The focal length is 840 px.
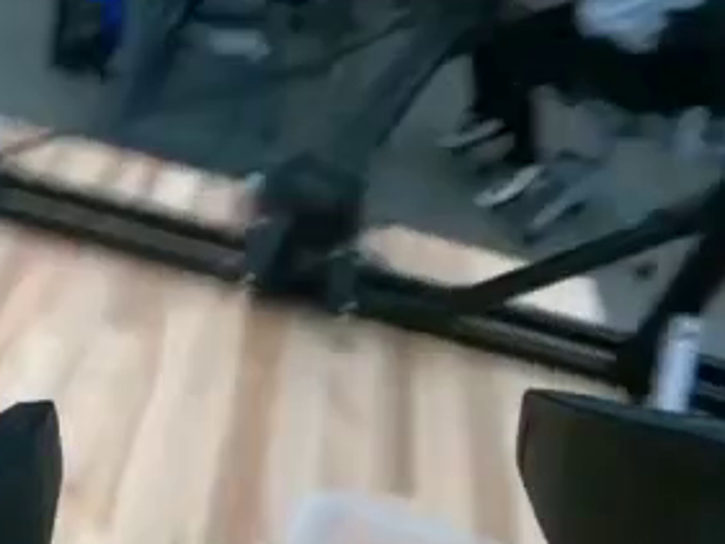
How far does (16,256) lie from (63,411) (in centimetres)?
21.6

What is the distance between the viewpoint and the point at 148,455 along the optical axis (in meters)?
0.681

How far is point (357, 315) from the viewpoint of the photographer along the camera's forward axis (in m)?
0.931

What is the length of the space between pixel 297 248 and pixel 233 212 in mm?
159

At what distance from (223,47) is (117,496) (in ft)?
8.182

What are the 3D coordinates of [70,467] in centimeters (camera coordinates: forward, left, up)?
(64.3, 23.5, -15.9)

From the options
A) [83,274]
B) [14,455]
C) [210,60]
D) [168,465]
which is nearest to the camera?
[14,455]

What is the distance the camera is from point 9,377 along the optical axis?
0.691 meters

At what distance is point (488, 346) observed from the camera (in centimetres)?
94.8

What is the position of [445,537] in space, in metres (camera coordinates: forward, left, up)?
(0.725, -0.067, -0.225)

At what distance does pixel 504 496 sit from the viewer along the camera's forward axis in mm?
791

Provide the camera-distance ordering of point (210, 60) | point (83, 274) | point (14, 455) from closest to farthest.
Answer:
point (14, 455)
point (83, 274)
point (210, 60)

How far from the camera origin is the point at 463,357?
3.076 ft

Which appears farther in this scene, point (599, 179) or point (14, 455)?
point (599, 179)

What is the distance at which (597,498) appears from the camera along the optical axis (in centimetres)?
9.3

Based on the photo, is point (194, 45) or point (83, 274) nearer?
point (83, 274)

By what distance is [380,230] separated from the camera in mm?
1089

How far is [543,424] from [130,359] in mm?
700

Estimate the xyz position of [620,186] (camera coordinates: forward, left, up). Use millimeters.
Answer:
(3051, -857, 289)

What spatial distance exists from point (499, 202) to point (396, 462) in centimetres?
235.3

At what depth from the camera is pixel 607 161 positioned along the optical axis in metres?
3.052

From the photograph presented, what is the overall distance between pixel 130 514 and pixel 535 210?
2.623m

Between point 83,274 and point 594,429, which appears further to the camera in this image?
point 83,274
